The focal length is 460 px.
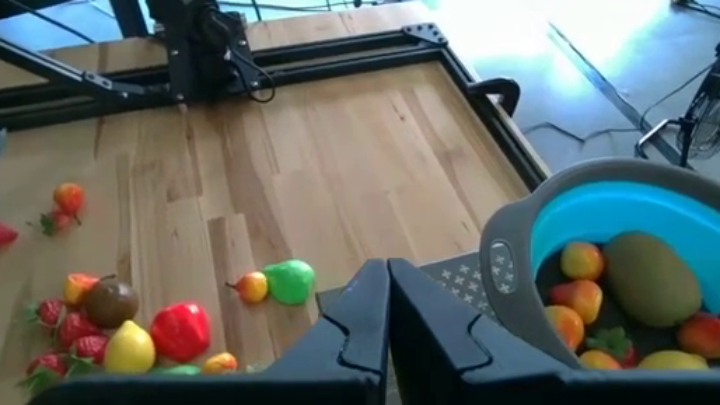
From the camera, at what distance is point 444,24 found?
2403 mm

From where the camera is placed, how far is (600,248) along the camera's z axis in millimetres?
355

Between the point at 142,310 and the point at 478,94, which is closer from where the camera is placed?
the point at 142,310

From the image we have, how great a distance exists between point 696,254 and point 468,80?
0.443 meters

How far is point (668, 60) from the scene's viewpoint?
7.589 ft

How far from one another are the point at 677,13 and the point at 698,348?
3.032 metres

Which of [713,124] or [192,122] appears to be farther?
[713,124]

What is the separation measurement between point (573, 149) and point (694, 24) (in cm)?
141.5

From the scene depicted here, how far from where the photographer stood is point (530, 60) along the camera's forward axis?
2251mm

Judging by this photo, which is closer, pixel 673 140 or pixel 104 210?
pixel 104 210

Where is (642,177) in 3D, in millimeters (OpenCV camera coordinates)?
(210, -19, 340)

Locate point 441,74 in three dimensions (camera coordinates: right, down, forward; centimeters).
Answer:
(13.2, -20.7, 73.4)

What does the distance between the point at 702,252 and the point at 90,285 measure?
54.3cm

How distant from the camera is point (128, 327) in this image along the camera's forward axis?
16.69 inches

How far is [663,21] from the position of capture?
2537 millimetres

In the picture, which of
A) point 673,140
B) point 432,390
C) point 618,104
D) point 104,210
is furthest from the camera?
point 618,104

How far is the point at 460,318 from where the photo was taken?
0.073 m

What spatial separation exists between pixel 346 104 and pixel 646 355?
0.493 meters

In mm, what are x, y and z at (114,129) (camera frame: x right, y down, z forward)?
(-343, -102, 620)

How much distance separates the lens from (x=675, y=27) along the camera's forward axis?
2510 mm

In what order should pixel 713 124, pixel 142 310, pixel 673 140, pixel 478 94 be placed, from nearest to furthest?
pixel 142 310, pixel 478 94, pixel 713 124, pixel 673 140

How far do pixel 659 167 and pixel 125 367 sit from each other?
471mm

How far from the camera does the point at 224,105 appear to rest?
2.168ft
